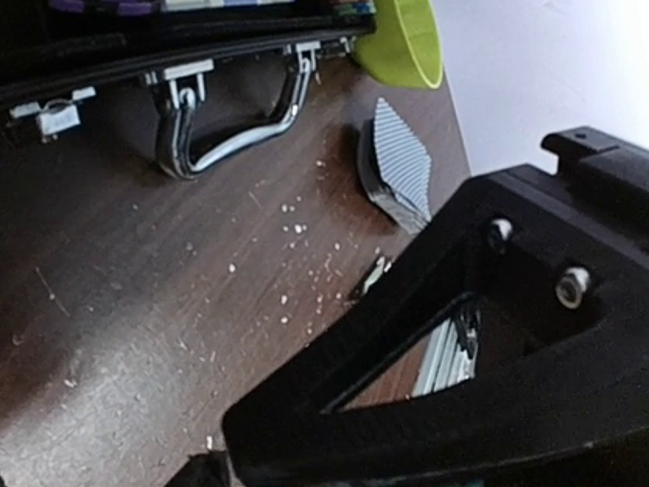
Prompt: Estimate the real-world distance between the point at x=439, y=385 and the point at x=599, y=80. (Unit: millimetres)
Response: approx. 467 mm

Prompt: I want to know how far the point at x=72, y=165 is from the camera. (Unit: millimetres)
Response: approx. 150 mm

Prompt: What depth would a depth sensor at the camera report for the point at x=439, y=385? (Unit: millimetres)
Response: approx. 460 mm

Prompt: Could you estimate how far the point at x=515, y=131 is from the camera? (Unit: millimetres)
Response: approx. 689 mm

